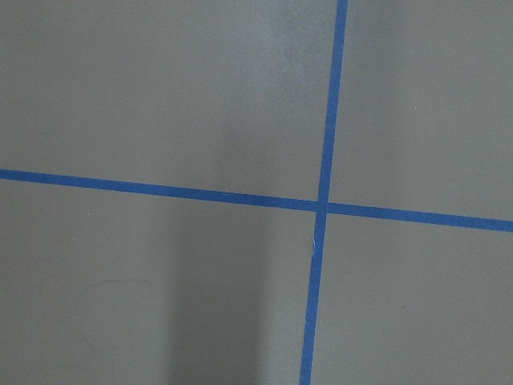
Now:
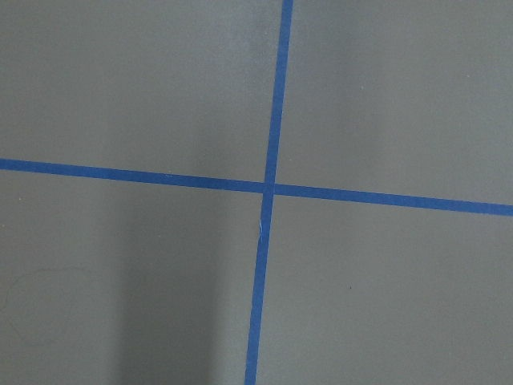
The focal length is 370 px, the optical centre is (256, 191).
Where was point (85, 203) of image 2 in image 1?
[147, 219]
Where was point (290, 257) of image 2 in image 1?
[343, 275]
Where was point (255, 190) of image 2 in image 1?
[308, 208]
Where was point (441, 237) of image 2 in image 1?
[497, 257]
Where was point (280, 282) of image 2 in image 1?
[333, 299]
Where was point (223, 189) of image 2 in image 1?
[277, 207]
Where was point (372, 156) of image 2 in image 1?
[425, 176]
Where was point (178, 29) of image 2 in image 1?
[235, 54]
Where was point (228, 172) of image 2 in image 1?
[282, 190]
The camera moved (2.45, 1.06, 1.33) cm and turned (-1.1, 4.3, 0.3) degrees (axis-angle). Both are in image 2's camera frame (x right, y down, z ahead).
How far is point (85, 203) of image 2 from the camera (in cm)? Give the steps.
Match in image 1: (147, 219)
Lens distortion: small
With the camera's turn undone = (147, 219) rotated by (1.1, -4.3, -0.3) degrees = (116, 213)
Parallax in x = 116 - 85 = 31 px
Pixels from centre = 116 - 256 = -140 px
Depth = (focal length * move right - pixels from centre * move ahead) / parallax = (370 * 2.45 - (-140) * 1.33) / 31 = (906.5 - (-186.2)) / 31 = 1092.7 / 31 = 35.2 cm
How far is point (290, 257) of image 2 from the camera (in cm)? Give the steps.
Match in image 1: (343, 275)
Lens distortion: small
With the camera's turn undone = (343, 275) rotated by (1.1, -4.3, -0.3) degrees = (314, 266)
Parallax in x = 314 - 290 = 24 px
Pixels from centre = 314 - 256 = 58 px
Depth = (focal length * move right - pixels from centre * move ahead) / parallax = (370 * 2.45 - 58 * 1.33) / 24 = (906.5 - 77.14) / 24 = 829.36 / 24 = 34.6 cm
